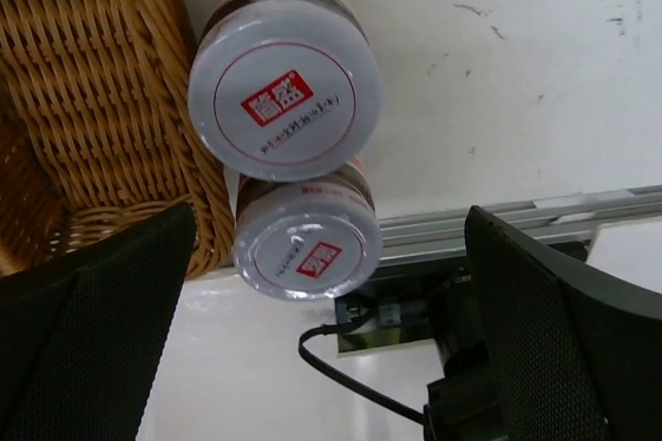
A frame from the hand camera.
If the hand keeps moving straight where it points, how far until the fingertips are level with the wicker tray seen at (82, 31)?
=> 9.4 cm ahead.
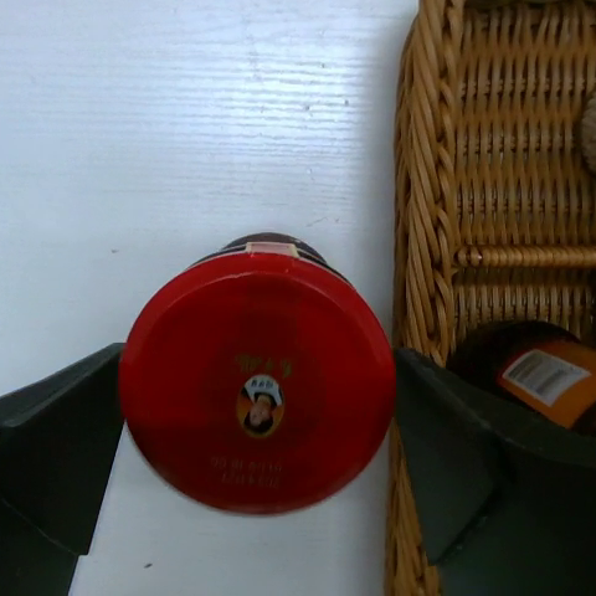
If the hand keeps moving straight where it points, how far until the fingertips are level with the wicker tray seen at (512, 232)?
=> 9.5 cm ahead.
